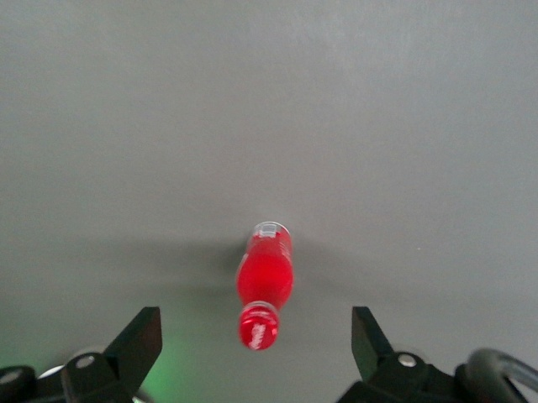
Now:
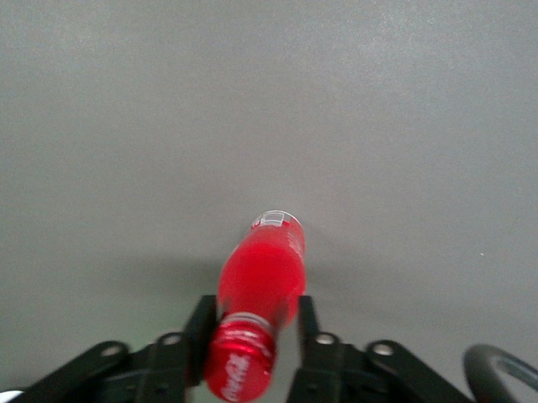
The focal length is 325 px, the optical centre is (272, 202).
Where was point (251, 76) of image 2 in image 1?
[246, 125]
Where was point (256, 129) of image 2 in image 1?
[251, 164]
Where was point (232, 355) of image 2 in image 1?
[255, 325]
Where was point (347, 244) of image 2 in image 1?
[320, 246]
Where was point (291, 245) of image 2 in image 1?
[283, 253]
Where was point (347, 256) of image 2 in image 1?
[320, 255]
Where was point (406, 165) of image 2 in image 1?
[362, 189]
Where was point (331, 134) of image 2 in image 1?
[307, 167]
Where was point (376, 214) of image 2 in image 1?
[341, 224]
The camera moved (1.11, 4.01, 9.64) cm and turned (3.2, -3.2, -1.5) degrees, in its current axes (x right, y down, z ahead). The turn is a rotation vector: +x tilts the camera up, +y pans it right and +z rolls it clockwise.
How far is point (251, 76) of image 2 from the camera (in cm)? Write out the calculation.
Match in image 1: (246, 125)
Lens distortion: small
Corrected for the turn = (246, 125) rotated by (-3.2, 3.2, 1.5) degrees = (266, 144)
Shift in y = 144 − 76 = 68 px
Pixels from centre = 144 − 202 = -58 px
Depth = (focal length × move down − pixels from centre × move ahead) ÷ shift = (325 × 4.01 − (-58) × 9.64) ÷ 68 = (1303.25 − (-559.12)) ÷ 68 = 1862.37 ÷ 68 = 27.4 cm
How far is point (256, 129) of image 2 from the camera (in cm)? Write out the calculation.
Match in image 1: (251, 164)
Lens distortion: small
Corrected for the turn = (251, 164) rotated by (-3.2, 3.2, 1.5) degrees = (270, 182)
Shift in y = 182 − 129 = 53 px
Pixels from centre = 182 − 202 = -20 px
Depth = (focal length × move down − pixels from centre × move ahead) ÷ shift = (325 × 4.01 − (-20) × 9.64) ÷ 53 = (1303.25 − (-192.8)) ÷ 53 = 1496.05 ÷ 53 = 28.2 cm
